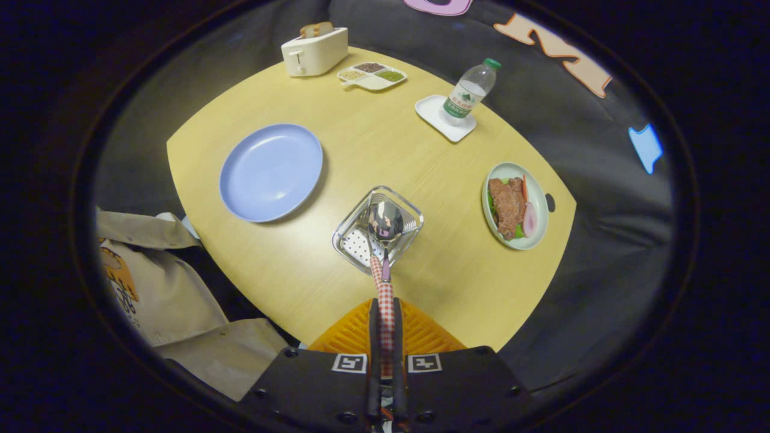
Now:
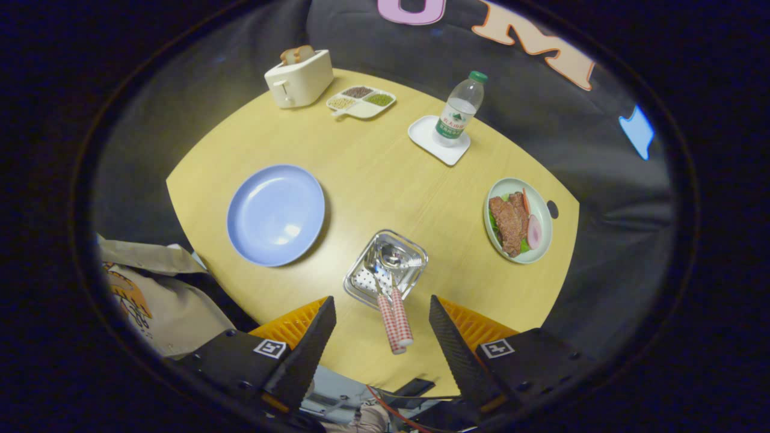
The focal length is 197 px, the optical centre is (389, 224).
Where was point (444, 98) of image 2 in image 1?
[455, 82]
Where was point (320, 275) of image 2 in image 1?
[308, 235]
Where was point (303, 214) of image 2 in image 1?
[298, 172]
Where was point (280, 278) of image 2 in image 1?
[265, 237]
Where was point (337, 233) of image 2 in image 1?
[330, 193]
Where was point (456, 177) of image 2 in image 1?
[458, 153]
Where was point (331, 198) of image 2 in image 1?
[330, 159]
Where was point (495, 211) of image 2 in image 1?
[494, 192]
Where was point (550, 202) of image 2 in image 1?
[548, 195]
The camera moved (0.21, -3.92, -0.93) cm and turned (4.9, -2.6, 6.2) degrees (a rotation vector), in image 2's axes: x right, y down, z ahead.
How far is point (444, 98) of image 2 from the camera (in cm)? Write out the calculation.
Same point in image 1: (455, 82)
Lens distortion: too large to triangulate
Estimated depth ≈ 52.2 cm
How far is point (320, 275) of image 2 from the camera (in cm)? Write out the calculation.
Same point in image 1: (308, 235)
Lens distortion: too large to triangulate
Estimated depth ≈ 31.5 cm
